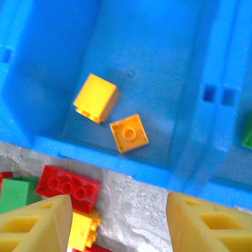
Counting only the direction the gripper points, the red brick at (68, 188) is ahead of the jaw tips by 10.3 centimetres.
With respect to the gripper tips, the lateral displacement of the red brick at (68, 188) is 5.3 centimetres to the left.
